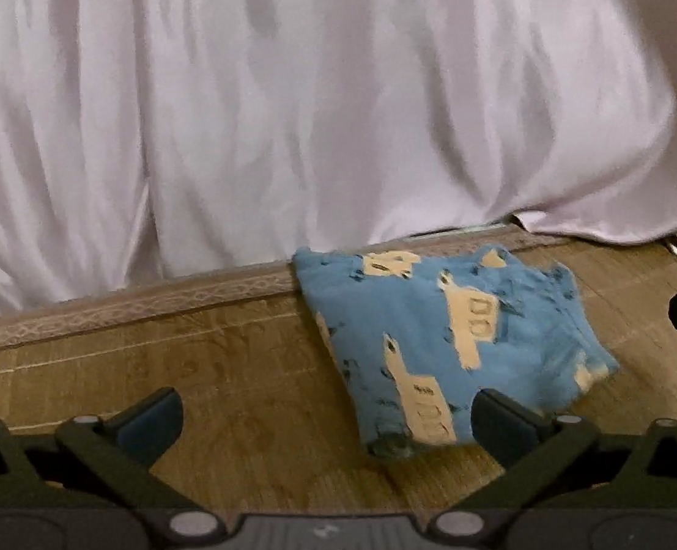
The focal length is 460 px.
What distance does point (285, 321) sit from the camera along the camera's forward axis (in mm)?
359

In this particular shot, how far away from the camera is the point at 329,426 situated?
10.54 inches

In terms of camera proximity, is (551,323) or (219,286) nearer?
(551,323)

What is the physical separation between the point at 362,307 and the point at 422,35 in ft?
0.857

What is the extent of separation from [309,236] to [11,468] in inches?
15.36

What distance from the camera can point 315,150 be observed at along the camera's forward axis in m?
0.397

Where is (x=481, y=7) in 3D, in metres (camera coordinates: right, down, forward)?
(0.142, -0.267, 0.369)

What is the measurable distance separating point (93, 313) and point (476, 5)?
46.3 centimetres

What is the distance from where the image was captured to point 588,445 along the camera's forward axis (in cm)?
7.8

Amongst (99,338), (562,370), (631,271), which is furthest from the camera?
(631,271)

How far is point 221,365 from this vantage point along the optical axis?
0.311 metres

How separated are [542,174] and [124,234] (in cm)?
44.8

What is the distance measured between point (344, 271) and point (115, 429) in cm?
27.2

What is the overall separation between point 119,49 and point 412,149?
29.4 centimetres

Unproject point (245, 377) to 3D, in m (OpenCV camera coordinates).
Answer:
(-0.065, 0.072, 0.303)

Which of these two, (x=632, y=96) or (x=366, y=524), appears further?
(x=632, y=96)

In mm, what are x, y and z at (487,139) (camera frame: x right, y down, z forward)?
(161, -147, 449)

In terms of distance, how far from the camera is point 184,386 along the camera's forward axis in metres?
0.292

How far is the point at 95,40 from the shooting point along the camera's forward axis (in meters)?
0.287

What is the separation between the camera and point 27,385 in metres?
0.272

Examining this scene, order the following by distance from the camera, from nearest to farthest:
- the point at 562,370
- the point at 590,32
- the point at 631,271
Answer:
the point at 562,370 → the point at 590,32 → the point at 631,271

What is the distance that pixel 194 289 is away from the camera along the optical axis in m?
0.388
